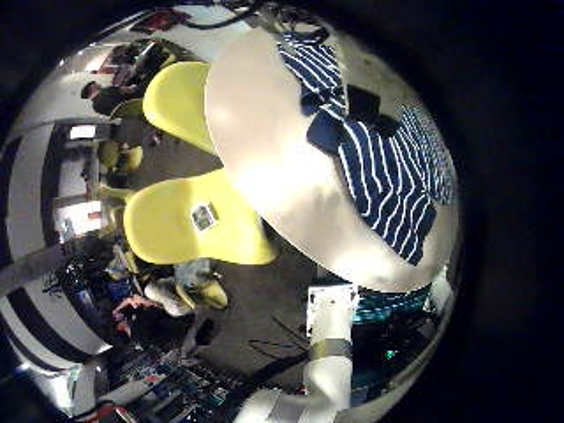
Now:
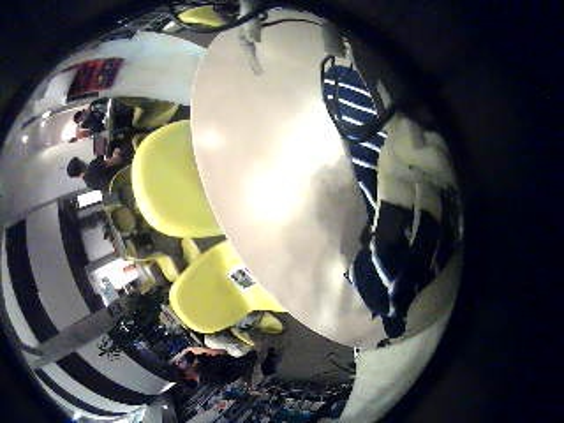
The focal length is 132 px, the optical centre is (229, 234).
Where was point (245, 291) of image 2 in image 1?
[201, 234]
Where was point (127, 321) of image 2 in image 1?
[77, 263]
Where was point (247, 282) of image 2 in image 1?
[206, 223]
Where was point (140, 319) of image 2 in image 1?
[89, 264]
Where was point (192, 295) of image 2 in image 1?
[148, 214]
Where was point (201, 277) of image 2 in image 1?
[163, 201]
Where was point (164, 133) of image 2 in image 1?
[192, 65]
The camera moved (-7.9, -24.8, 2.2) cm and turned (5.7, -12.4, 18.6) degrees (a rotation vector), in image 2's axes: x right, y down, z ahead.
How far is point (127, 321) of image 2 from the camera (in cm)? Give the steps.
Match in image 1: (77, 263)
Lens distortion: too large to triangulate
Depth by eye ≈ 223.0 cm
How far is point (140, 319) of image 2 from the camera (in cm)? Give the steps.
Match in image 1: (89, 264)
Lens distortion: too large to triangulate
Depth by eye ≈ 282.3 cm
